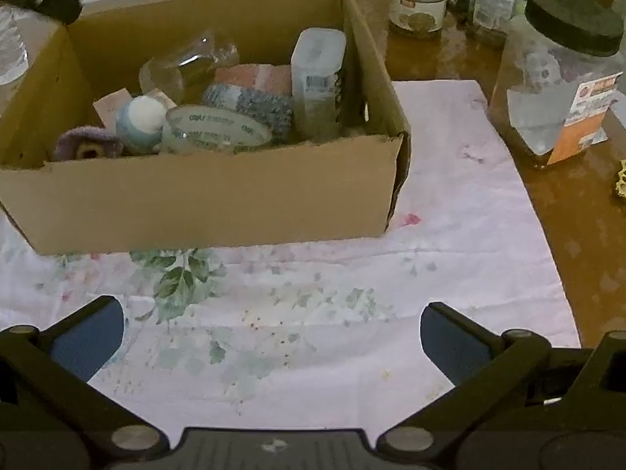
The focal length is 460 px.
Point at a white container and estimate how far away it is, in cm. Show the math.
Position in the image: (318, 80)
Opposite edges: (291, 81), (339, 85)
Span in the image = √((339 − 291)² + (85 − 81)²) = 48 px
Real span ≈ 4.0 cm
Depth = focal length × real span ÷ span in the image = 460 × 4.0 ÷ 48 = 38.3 cm
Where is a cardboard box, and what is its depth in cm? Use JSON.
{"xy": [215, 199], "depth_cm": 30.1}
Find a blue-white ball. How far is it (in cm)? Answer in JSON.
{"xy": [144, 118], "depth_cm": 34.5}
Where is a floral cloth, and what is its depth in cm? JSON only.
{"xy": [321, 292], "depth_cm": 32.0}
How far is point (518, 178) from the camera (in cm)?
37.5
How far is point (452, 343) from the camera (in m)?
0.110
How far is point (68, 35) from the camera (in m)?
0.422
